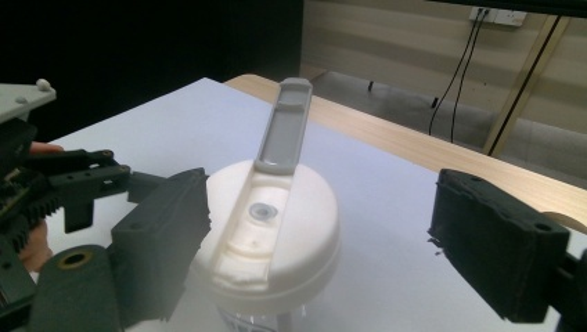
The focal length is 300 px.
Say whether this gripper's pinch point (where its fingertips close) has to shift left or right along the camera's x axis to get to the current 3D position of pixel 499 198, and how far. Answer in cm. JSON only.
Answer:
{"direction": "right", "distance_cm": 4.3}

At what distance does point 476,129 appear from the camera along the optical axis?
5.226 feet

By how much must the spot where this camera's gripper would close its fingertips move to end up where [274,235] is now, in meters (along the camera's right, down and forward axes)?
(-0.017, 0.026, 0.028)

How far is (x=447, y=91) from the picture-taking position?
51.41 inches

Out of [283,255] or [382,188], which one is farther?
[382,188]

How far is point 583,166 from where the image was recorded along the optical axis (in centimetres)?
137.7

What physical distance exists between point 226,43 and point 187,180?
101.0 cm

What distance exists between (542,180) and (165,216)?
1.416 feet

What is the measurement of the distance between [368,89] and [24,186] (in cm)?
197.2

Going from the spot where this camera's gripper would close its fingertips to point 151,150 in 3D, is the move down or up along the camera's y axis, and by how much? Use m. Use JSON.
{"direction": "up", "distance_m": 0.026}

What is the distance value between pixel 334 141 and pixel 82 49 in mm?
644

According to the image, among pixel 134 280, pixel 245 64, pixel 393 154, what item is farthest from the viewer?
pixel 245 64

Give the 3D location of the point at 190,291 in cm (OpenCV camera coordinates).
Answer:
(-8.1, 9.9, 23.6)

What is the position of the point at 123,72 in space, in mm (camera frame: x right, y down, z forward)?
(-432, -238, 765)

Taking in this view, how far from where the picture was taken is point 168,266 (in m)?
0.069

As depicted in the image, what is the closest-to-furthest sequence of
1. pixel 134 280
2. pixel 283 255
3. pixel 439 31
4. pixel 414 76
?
pixel 134 280, pixel 283 255, pixel 439 31, pixel 414 76

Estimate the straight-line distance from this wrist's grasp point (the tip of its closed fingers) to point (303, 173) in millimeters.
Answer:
56

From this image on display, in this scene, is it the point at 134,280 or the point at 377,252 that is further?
the point at 377,252

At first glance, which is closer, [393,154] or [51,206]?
[51,206]

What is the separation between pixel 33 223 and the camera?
0.175 metres

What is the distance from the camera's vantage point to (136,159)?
0.367 meters

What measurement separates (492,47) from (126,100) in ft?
4.212

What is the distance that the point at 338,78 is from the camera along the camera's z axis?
2.115m

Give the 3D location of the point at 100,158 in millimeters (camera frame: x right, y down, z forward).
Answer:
(-136, -5, 211)

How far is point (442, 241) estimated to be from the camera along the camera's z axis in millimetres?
90

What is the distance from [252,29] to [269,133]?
3.192ft

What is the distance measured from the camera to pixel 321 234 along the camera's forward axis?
0.444 feet
